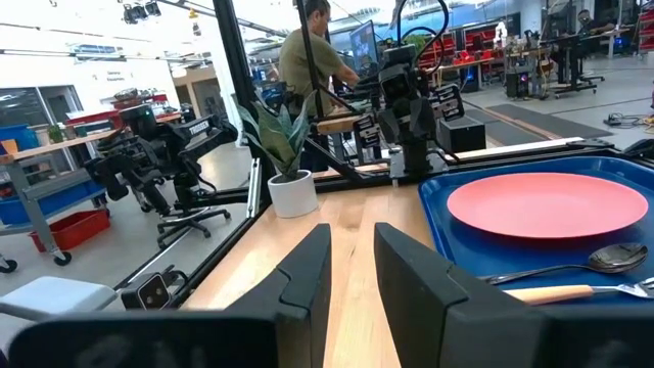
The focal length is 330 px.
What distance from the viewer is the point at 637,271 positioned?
1.100 feet

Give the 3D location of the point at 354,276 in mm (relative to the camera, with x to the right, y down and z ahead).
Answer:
(36, 120, 434)

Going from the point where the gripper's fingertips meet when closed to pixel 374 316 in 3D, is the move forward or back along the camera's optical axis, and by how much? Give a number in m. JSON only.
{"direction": "forward", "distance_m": 0.244}

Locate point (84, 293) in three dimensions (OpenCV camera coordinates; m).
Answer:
(-0.416, 0.187, 0.563)

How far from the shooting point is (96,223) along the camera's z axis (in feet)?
11.576

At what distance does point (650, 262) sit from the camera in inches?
13.59

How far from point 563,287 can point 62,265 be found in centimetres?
370.0

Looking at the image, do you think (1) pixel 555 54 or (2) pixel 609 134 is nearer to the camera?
(2) pixel 609 134

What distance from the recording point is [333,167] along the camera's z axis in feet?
2.531

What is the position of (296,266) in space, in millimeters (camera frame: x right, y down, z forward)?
(-7, 18, 74)

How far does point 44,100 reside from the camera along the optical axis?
4469 millimetres

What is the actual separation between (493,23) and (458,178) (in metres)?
5.592

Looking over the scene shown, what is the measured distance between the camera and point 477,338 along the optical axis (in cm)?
5.1

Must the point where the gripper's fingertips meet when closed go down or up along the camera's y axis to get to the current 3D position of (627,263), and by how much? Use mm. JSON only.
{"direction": "down", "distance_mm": 62}

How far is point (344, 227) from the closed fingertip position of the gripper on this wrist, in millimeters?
481

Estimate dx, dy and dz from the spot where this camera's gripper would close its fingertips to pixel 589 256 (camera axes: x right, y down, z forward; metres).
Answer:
(0.278, 0.060, 0.251)

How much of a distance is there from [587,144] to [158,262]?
9.101ft

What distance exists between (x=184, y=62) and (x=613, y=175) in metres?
5.962

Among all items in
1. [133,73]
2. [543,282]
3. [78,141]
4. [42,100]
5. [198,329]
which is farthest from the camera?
[133,73]

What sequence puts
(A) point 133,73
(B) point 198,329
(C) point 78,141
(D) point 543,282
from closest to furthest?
(B) point 198,329, (D) point 543,282, (C) point 78,141, (A) point 133,73

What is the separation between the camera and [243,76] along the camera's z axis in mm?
743

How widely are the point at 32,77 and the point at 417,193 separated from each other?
570.9 cm

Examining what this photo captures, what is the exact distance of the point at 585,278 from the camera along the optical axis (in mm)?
340

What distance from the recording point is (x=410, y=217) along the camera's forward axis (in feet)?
1.867

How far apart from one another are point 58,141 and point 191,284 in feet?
10.982

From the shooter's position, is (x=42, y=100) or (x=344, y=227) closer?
(x=344, y=227)

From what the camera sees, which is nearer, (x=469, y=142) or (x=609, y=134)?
(x=469, y=142)
